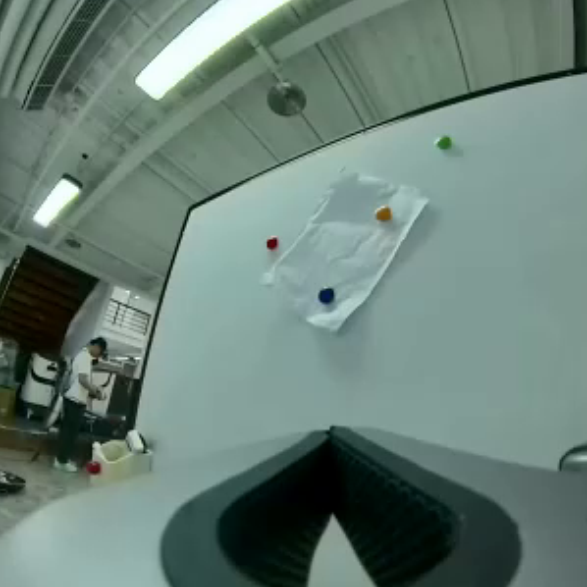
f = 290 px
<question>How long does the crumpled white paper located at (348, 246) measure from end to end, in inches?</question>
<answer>12.0 inches.</answer>
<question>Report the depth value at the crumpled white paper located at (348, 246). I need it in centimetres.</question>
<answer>53.0 centimetres.</answer>
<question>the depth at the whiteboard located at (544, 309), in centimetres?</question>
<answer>33.2 centimetres.</answer>
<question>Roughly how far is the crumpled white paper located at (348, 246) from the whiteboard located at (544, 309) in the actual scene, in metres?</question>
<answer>0.329 metres.</answer>
